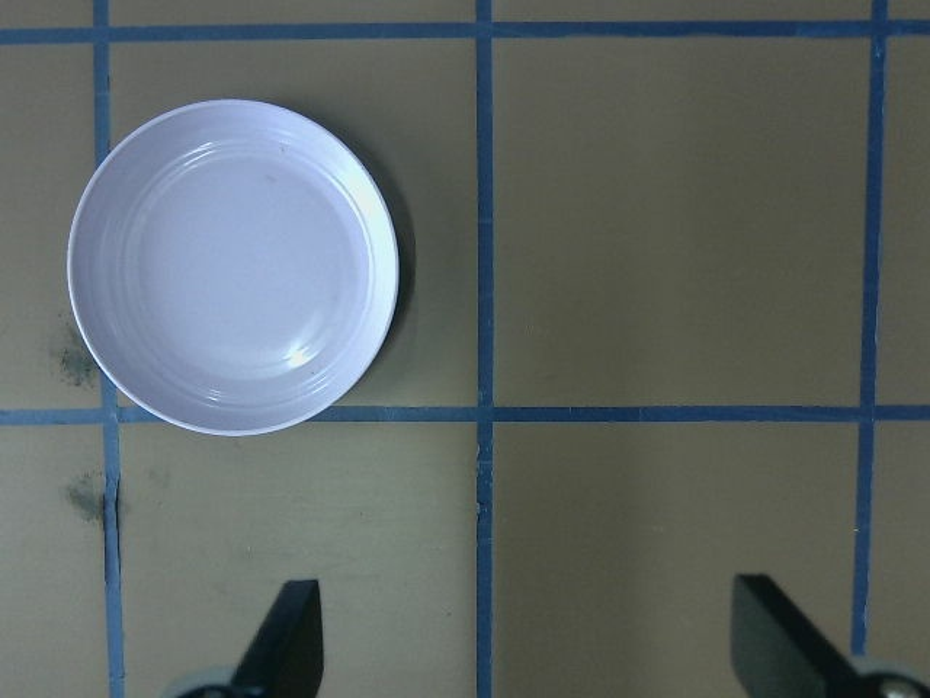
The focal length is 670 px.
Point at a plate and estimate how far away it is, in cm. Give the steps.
Position in the image: (234, 246)
Endpoints: (232, 101), (232, 434)
Apparent size = 434 - 101 = 333 px
True size ~ 19.5 cm
Distance from the camera = focal length * true size / apparent size = 670 * 19.5 / 333 = 39.2 cm
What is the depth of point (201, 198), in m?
0.414
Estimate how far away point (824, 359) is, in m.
0.417
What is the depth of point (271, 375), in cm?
41.9
